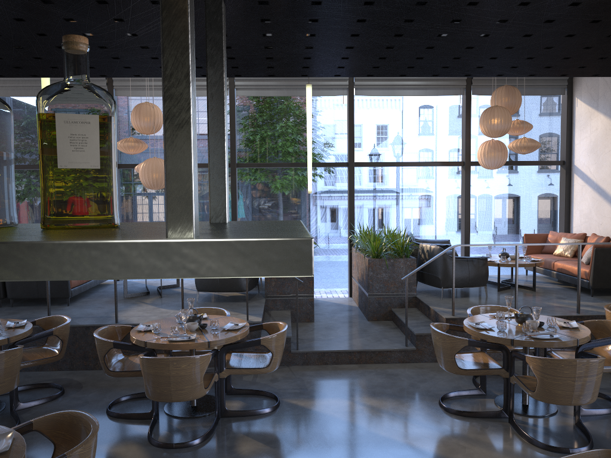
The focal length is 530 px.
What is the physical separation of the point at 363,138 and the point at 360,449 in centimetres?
2320

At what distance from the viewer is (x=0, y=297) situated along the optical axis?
7.04 m

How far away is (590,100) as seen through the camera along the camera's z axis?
8.83 m

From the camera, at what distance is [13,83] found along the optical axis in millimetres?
8956

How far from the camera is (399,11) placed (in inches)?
36.5

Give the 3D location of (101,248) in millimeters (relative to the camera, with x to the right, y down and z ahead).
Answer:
(-205, 20, 533)

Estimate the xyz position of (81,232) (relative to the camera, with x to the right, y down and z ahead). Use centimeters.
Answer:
(-28, 0, 66)

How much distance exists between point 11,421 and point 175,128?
5186 millimetres

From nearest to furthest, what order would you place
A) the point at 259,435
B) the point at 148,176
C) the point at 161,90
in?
1. the point at 259,435
2. the point at 148,176
3. the point at 161,90

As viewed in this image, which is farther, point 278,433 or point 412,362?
point 412,362

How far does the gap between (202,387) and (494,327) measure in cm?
263

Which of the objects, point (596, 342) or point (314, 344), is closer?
point (596, 342)

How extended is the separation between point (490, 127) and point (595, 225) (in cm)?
266

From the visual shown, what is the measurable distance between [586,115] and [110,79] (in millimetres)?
8110

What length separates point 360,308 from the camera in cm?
835

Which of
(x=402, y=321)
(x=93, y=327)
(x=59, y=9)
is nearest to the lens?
(x=59, y=9)

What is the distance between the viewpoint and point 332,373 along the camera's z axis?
19.4ft

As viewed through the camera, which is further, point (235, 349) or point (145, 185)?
point (145, 185)

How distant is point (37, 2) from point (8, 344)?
245 inches

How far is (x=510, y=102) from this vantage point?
320 inches

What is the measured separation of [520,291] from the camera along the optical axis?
25.8 feet

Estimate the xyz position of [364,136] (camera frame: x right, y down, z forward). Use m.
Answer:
(2.93, -4.59, 26.35)

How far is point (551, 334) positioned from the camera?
14.9 feet
